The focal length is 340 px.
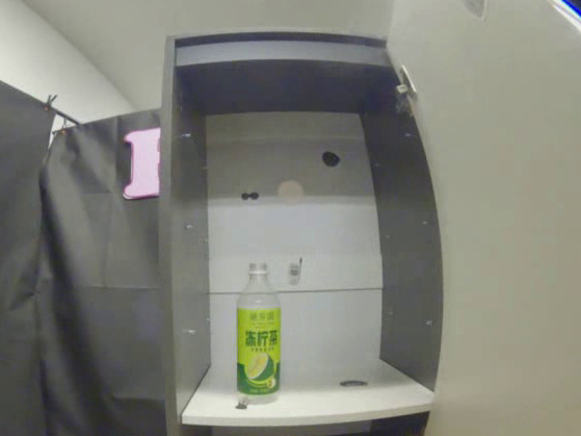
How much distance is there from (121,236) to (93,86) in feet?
6.005

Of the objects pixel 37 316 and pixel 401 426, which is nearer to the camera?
pixel 401 426

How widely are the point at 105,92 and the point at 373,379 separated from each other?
274.8 centimetres

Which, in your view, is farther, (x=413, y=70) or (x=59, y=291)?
(x=59, y=291)

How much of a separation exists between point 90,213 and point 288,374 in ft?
2.980

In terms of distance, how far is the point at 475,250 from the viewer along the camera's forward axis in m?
0.366

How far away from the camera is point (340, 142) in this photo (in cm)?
78.3

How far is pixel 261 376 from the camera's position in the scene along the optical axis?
0.419m

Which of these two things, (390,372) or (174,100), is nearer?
(174,100)

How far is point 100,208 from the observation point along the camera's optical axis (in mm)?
1037

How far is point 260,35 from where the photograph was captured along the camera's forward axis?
0.541 metres

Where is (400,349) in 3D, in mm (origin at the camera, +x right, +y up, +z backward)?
(227, -266, -572)

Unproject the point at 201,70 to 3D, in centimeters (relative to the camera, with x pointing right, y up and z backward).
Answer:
(-13.8, 31.1, -54.0)

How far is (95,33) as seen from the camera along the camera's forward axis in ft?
5.881

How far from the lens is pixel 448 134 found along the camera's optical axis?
1.358 feet

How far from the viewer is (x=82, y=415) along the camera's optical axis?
740mm

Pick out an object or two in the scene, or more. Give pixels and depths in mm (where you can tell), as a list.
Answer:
- green label [258,333]: 434 mm
- grey open-fronted cabinet [187,268]
- white shelf [323,404]: 406 mm

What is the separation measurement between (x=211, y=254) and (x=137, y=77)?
2.544 metres
